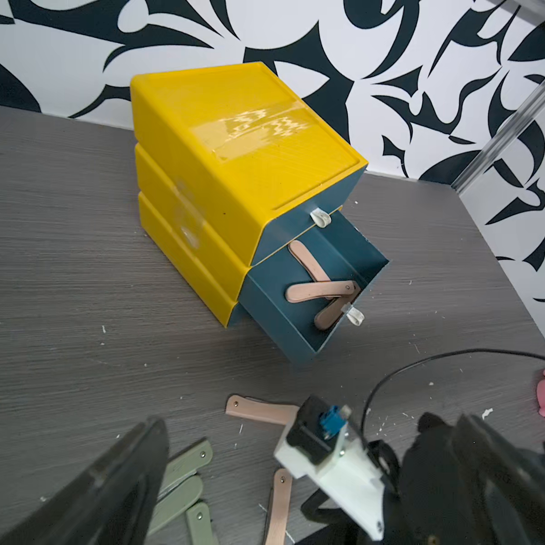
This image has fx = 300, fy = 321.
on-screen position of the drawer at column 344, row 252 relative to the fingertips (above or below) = above
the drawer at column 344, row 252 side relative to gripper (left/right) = right
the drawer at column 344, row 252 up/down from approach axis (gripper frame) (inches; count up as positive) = -4.3
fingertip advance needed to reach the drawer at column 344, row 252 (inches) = 14.1
